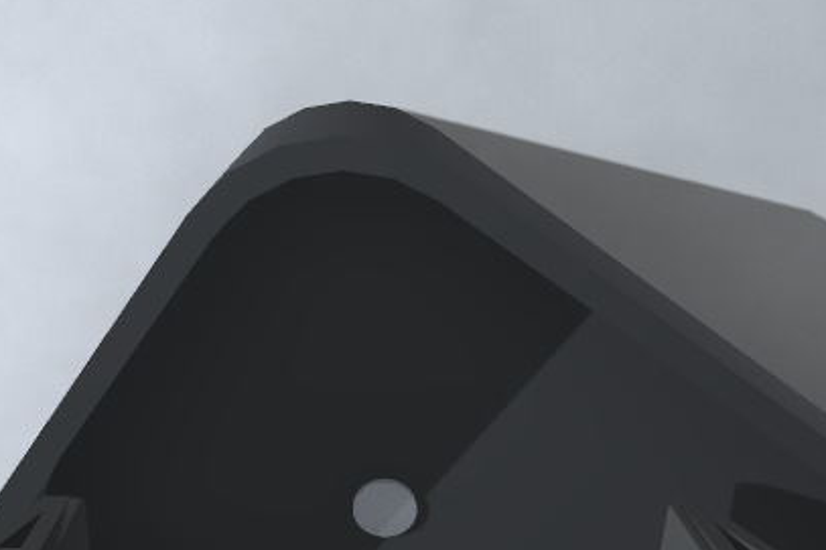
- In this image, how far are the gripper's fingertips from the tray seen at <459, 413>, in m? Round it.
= 0.08
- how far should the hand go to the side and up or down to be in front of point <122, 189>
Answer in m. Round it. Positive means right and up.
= (-0.06, 0.04)
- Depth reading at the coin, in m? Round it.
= 0.20
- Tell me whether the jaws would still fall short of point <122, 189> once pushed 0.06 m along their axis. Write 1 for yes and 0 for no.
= 1
